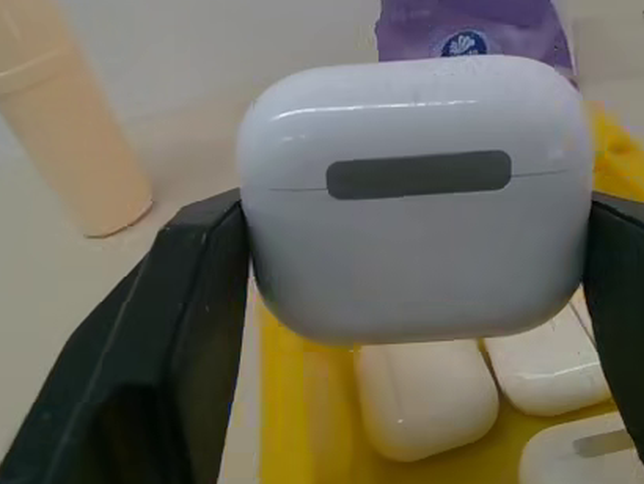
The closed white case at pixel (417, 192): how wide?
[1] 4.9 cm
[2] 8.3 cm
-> [1] 4.9 cm
